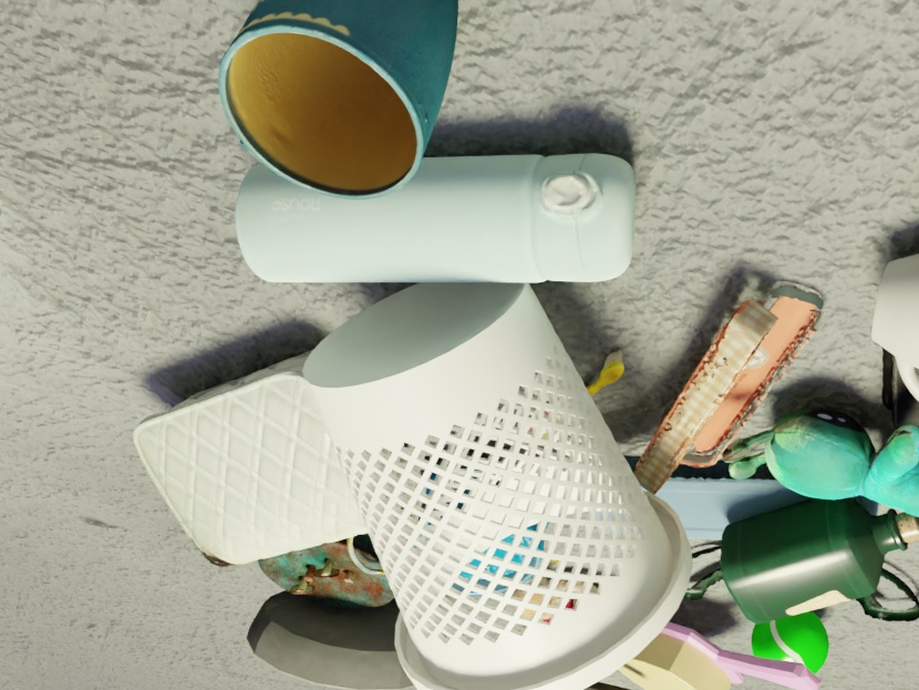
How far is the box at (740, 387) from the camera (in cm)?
63.8
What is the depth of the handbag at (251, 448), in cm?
72.8
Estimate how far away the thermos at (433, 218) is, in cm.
53.3
